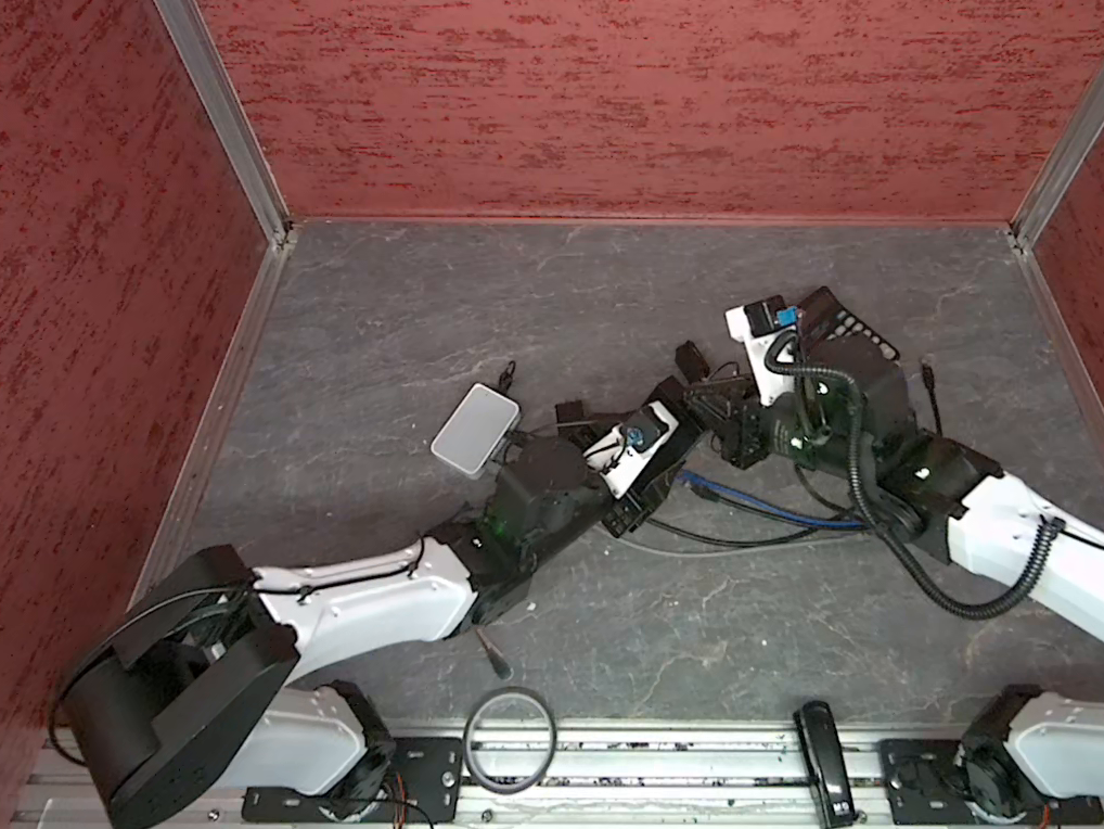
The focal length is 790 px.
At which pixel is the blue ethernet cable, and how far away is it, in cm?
(735, 495), 94.7 cm
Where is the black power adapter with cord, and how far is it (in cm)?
(527, 438), 98.5 cm
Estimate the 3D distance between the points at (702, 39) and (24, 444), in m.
0.86
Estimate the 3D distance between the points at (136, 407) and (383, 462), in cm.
28.8
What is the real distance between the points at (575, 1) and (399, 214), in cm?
48.3
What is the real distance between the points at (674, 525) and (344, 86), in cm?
73.1
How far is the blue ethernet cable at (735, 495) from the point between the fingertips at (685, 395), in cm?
22.7
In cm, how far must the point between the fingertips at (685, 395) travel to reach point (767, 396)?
11.4
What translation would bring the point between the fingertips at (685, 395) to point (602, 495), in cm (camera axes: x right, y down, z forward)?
-8.2, 8.5, -6.0
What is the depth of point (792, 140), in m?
1.15
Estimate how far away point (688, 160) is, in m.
1.17
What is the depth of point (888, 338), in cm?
109.8
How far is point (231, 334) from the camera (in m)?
1.15
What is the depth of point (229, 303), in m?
1.14
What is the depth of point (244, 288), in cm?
120.3
